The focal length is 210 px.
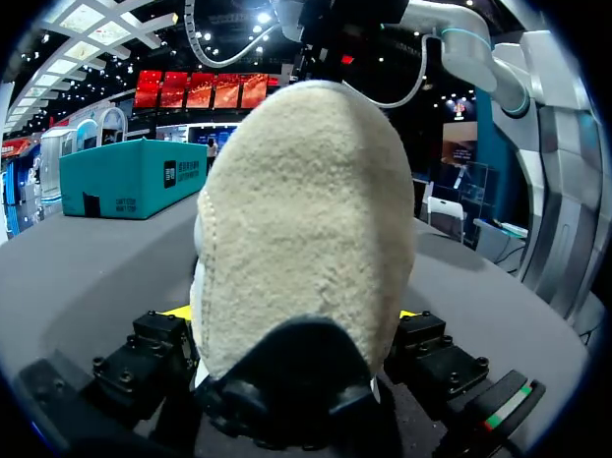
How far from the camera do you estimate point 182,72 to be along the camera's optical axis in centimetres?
371.1

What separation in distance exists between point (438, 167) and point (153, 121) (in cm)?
729.4

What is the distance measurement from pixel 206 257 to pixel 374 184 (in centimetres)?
5.1

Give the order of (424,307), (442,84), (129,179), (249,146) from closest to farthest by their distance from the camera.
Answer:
(249,146) → (424,307) → (129,179) → (442,84)

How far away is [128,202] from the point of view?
0.862 feet

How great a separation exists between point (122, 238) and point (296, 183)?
29.5cm

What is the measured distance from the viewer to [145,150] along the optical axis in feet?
0.821

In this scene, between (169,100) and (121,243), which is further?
(169,100)

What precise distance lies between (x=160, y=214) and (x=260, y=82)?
231.04 inches

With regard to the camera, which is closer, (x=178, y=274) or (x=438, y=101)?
(x=178, y=274)

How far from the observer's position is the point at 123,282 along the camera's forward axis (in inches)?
5.13

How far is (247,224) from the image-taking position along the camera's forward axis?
0.174 ft

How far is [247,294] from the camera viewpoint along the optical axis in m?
0.051

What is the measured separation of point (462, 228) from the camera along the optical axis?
1.555 meters

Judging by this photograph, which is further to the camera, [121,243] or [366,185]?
[121,243]

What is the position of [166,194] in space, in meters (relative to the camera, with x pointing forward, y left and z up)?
(0.354, 0.284, 0.072)

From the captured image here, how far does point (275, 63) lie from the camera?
14.005ft

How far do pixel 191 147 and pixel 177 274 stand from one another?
1.373 ft

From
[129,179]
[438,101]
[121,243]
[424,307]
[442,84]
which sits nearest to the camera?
[424,307]

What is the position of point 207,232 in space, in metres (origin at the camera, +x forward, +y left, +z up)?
(0.053, 0.027, -0.001)

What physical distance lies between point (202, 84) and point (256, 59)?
5.265ft

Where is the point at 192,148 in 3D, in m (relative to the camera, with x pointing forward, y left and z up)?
(0.454, 0.293, 0.209)

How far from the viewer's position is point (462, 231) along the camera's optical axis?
158.3 cm
